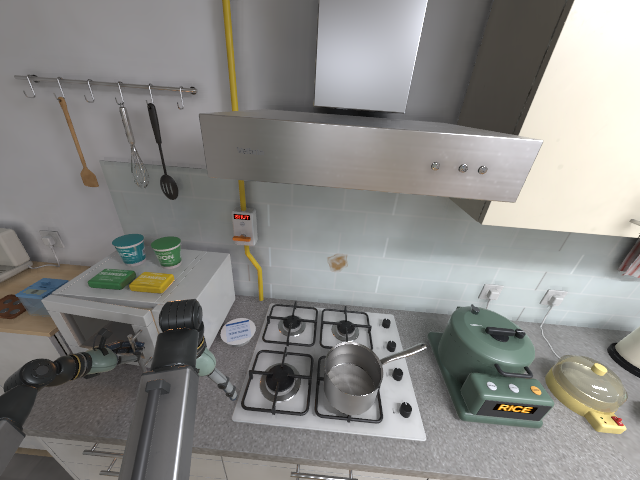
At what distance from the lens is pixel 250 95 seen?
83.6 cm

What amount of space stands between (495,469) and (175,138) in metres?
1.45

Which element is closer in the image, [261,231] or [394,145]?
[394,145]

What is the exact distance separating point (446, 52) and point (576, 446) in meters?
1.25

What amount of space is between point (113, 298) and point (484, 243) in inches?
53.76

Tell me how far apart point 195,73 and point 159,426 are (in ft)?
3.10

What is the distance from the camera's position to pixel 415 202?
967 millimetres

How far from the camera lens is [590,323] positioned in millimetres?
1196

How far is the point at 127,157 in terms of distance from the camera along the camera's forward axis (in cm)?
96.0

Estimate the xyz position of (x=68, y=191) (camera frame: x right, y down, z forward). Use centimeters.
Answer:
(-104.4, -20.1, 104.2)

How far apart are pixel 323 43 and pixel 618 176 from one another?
747 mm

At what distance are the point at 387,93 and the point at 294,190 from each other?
47.0 cm

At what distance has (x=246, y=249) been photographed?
3.502ft

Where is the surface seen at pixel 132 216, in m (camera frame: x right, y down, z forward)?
(-0.800, -0.100, 1.071)

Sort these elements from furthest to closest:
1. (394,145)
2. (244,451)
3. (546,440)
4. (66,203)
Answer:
(66,203) → (546,440) → (244,451) → (394,145)

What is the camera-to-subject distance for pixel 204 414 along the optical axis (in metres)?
0.77

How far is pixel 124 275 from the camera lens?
2.812 ft

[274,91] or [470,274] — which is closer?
[274,91]

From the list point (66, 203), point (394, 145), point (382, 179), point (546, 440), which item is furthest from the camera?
point (66, 203)

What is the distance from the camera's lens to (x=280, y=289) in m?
1.21

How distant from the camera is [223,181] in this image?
0.97 meters

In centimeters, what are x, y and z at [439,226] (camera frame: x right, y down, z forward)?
(48.0, -5.4, 100.8)

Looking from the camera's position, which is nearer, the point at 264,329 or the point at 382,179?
the point at 382,179
